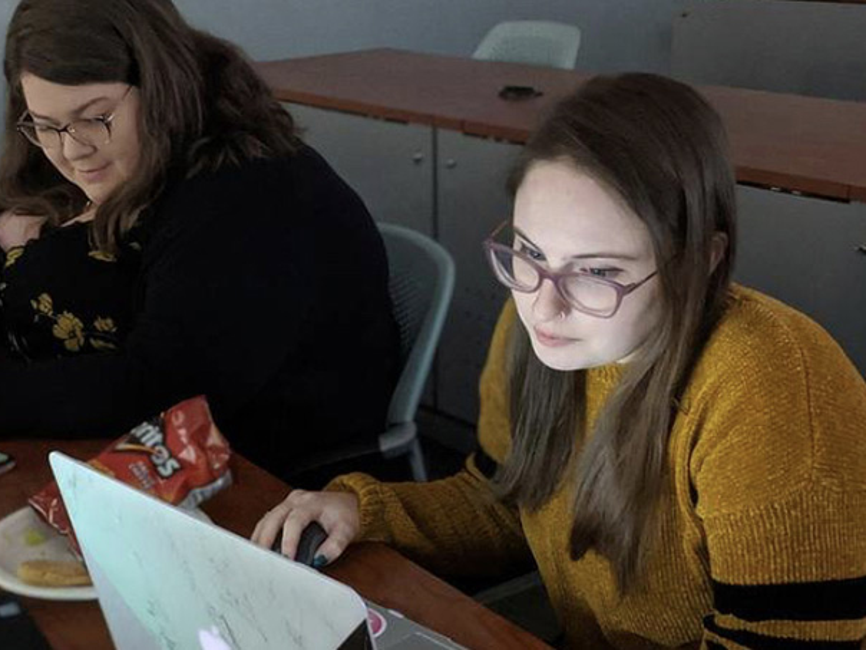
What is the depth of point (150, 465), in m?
1.326
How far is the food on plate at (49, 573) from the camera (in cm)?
118.4
